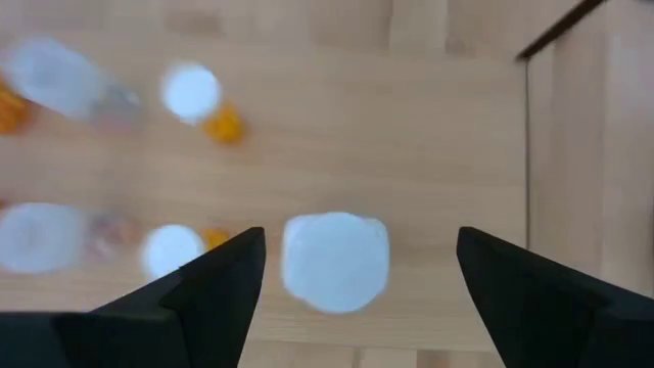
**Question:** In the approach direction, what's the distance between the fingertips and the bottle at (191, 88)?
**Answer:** Around 6.3 centimeters forward.

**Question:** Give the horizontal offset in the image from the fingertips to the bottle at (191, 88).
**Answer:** From here, 7.4 centimeters left.

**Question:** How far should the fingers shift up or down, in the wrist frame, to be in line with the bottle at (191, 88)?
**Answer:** 4.6 centimeters up.

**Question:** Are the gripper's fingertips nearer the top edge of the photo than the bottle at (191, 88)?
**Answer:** No.

